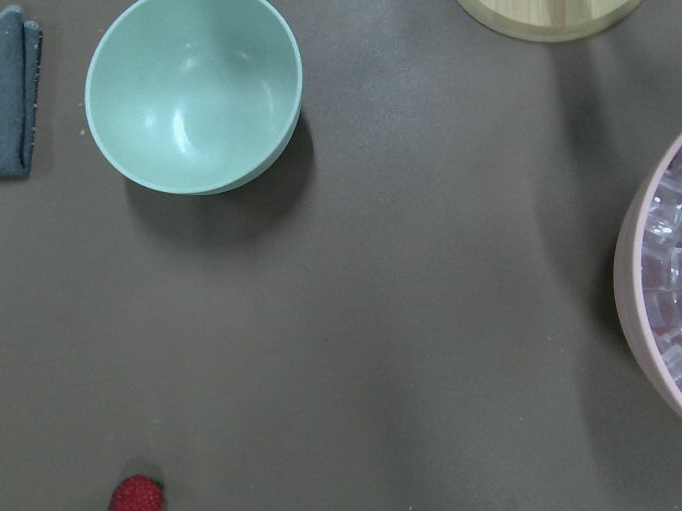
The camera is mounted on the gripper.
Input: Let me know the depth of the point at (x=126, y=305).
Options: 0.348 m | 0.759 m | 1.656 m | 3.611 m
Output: 0.348 m
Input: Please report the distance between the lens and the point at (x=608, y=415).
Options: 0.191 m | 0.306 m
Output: 0.306 m
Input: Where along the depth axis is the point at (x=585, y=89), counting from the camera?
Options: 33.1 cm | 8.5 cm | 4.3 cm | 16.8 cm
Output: 33.1 cm
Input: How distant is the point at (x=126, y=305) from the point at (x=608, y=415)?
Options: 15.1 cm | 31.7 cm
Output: 31.7 cm
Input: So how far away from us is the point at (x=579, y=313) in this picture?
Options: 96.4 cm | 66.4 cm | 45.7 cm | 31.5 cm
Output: 31.5 cm
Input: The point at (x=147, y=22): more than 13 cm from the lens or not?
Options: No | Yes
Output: Yes
